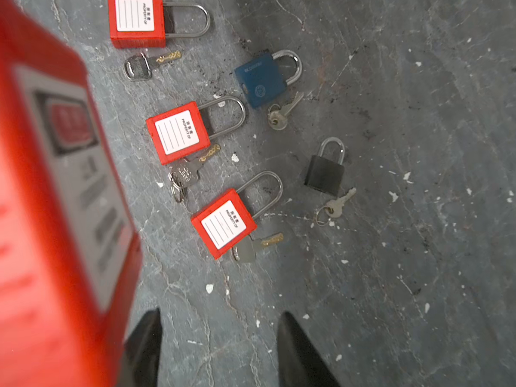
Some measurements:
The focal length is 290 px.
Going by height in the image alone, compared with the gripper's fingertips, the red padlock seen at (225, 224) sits higher.
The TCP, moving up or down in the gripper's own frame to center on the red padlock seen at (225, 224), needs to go 0.070 m down.
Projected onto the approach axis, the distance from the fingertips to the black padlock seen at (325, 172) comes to 0.176 m.
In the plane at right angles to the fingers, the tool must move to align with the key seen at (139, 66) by 0.069 m left and 0.040 m up.
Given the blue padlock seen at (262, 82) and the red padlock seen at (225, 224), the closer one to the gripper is the red padlock.
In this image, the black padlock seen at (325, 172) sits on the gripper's right.
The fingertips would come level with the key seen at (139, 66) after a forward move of 0.205 m.
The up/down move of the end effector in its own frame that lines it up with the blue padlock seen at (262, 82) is 0.027 m up.
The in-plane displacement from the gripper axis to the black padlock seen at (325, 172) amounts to 0.102 m right and 0.046 m down.
